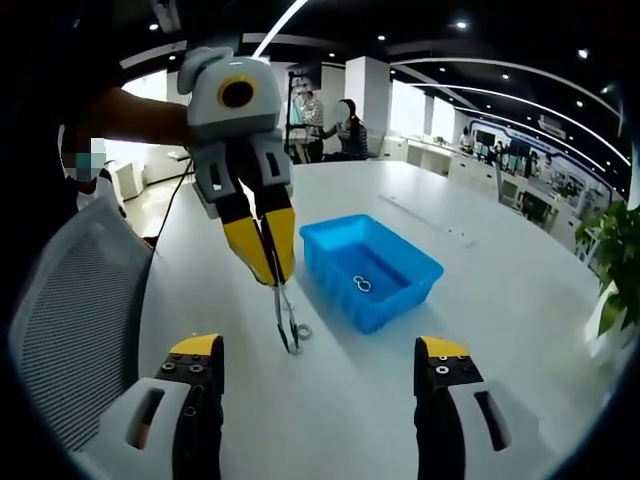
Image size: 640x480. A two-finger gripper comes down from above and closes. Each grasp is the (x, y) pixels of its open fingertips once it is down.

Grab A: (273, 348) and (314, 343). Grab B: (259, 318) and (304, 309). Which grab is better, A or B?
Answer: B

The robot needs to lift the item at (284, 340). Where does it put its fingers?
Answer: [[254, 307], [306, 302]]

